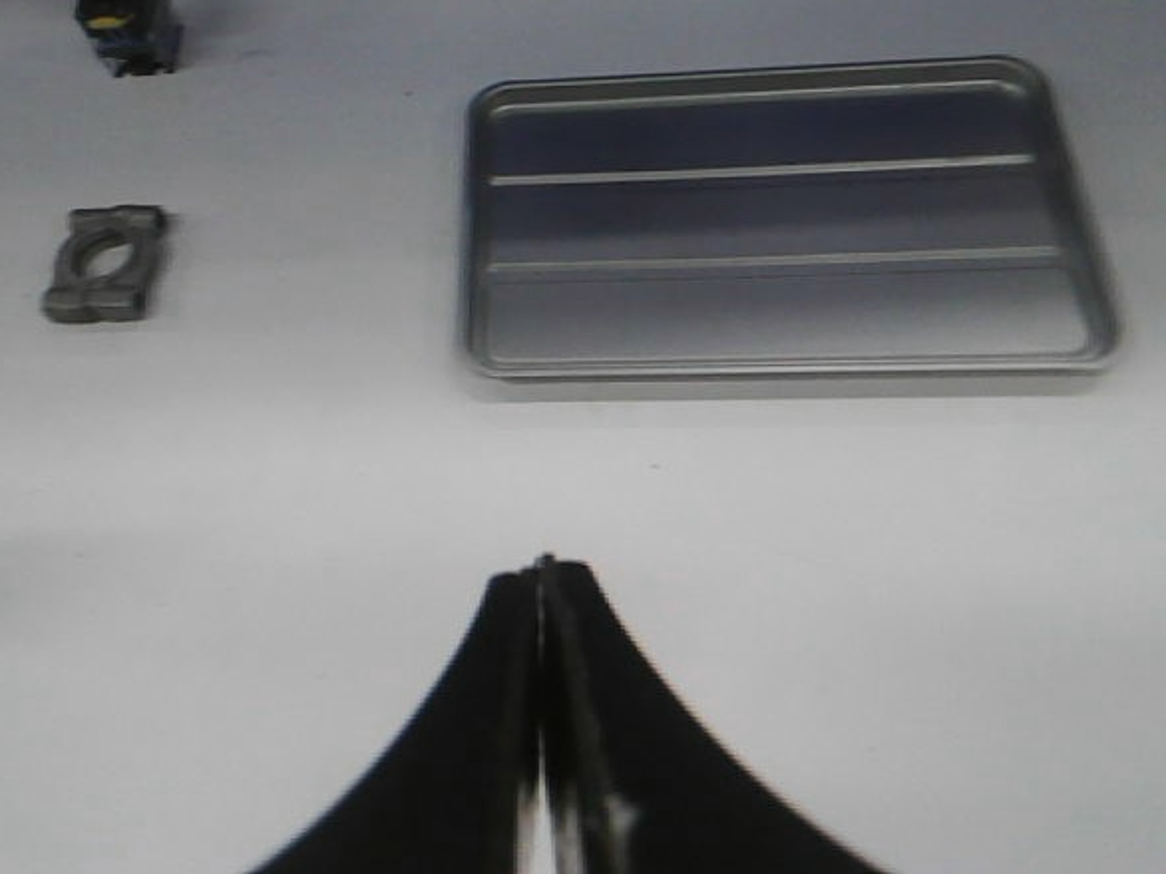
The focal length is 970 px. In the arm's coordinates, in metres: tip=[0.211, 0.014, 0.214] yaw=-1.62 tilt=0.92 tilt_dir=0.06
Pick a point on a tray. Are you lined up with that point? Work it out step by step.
Tray: pixel (850, 218)
Where the gripper would land if lowered straight down: (648, 836)
Gap right in the picture: about 0.096 m
Gap up in the picture: about 0.206 m
Picture right, in the arm's axes = (cos(yaw), sin(yaw)) = (cos(-1.62), sin(-1.62)) = (-0.049, -0.999)
Picture up, in the arm's axes = (-sin(yaw), cos(yaw)) = (0.999, -0.049)
Move = gap right * picture right + gap up * picture up = 0.096 * (-0.049, -0.999) + 0.206 * (0.999, -0.049) = (0.201, -0.106) m
Goal = tip + move = (0.211, 0.014) + (0.201, -0.106) = (0.412, -0.092) m
Length of the move = sqrt(0.201^2 + (-0.106)^2) = 0.227 m
Lined up (within 0.02 m)? 0.227 >= 0.02, so no
